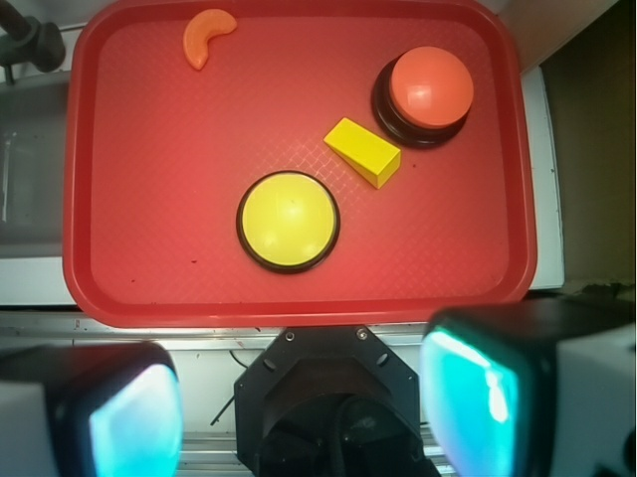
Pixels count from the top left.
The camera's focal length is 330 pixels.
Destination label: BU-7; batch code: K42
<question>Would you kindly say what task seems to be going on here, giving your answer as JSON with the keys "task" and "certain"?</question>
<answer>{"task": "possibly handling the objects on a tray or pressing the round buttons", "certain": false}</answer>
<question>the depth at the tray near x=150, y=288? Give it in cm.</question>
<answer>30.0 centimetres</answer>
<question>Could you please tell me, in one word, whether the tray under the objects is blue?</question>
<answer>Red</answer>
<question>In this picture, how far from the camera is the orange button near x=430, y=83? Give it in cm.</question>
<answer>27.4 centimetres</answer>
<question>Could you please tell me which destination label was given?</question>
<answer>The destination label given is BU-7.</answer>
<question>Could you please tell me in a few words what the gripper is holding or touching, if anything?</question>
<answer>Nothing at the moment</answer>
